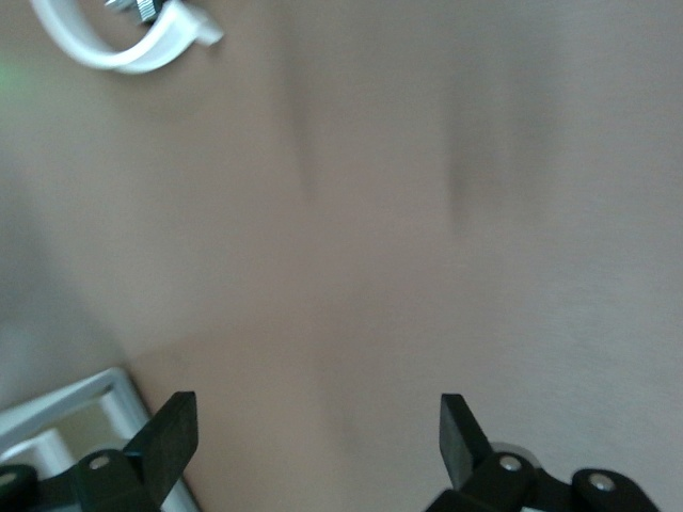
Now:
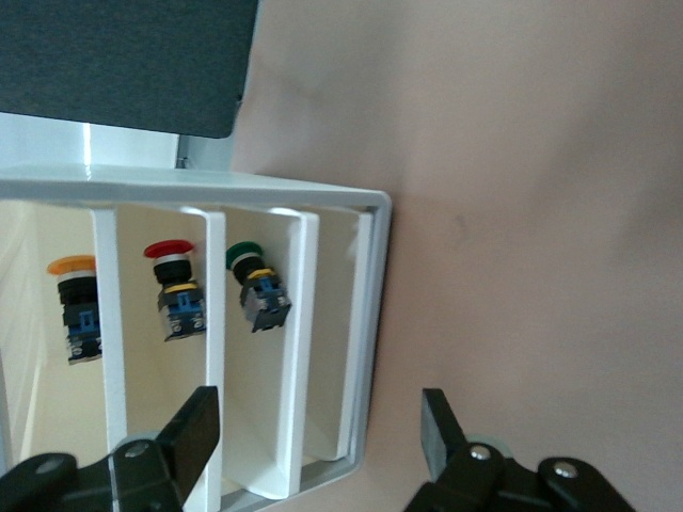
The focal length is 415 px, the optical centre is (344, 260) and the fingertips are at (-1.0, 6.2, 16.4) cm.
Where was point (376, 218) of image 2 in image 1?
[118, 391]
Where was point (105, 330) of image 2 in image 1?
out of view
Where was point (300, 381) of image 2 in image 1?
out of view
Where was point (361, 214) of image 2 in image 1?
[102, 398]
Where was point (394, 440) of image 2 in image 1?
out of view
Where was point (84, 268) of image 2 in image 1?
out of view
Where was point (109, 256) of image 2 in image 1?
out of view
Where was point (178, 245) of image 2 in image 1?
out of view
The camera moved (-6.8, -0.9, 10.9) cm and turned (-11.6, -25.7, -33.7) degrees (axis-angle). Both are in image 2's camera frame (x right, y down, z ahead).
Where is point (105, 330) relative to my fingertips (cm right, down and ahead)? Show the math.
Match in image 1: out of view, so can't triangulate
Estimated depth: about 26.1 cm
Right of the camera: about -15.2 cm
Down from the camera: about 4.4 cm
From the fingertips = (right, down, depth) - fingertips = (-15.2, 4.4, 26.1) - (-1.0, 6.2, 16.4) = (-14.2, -1.8, 9.7) cm
Between the fingers? no
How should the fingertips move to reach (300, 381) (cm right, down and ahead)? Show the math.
Match in image 1: out of view, so can't triangulate
Estimated depth: about 34.0 cm
Right of the camera = (x - centre x) * depth / focal length = (300 - 344) * 34.0 / 415 = -3.6 cm
Down from the camera = (y - centre y) * depth / focal length = (381 - 260) * 34.0 / 415 = 9.9 cm
From the fingertips = (right, down, depth) - fingertips = (-3.6, 9.9, 34.0) - (-1.0, 6.2, 16.4) = (-2.6, 3.7, 17.6) cm
Between the fingers? no
